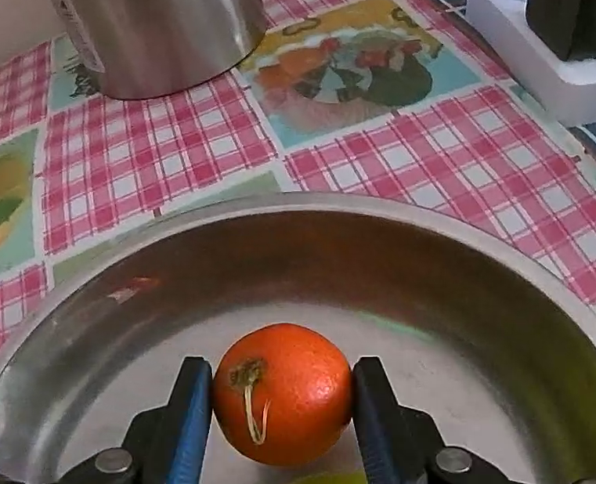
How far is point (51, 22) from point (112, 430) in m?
0.35

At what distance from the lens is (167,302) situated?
172 millimetres

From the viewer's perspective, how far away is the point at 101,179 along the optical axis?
0.761 feet

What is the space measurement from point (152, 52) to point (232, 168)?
0.303 ft

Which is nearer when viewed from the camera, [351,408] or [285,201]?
[351,408]

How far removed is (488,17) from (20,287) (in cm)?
29.2

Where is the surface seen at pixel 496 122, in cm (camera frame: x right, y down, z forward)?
(9.8, -5.8, 21.6)

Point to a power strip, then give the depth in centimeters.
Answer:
(574, 85), 19.3 centimeters

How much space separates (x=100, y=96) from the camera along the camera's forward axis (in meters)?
0.29

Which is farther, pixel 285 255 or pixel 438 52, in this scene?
pixel 438 52

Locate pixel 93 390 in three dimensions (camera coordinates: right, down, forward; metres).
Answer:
(-0.077, 0.056, 0.164)

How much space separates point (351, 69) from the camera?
25.1cm

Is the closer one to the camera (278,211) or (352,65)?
(278,211)

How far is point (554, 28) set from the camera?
193mm

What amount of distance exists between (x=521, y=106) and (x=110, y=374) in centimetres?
22.7

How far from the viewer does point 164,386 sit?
0.546ft

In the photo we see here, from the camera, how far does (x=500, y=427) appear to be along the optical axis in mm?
139

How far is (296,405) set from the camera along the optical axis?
0.341ft
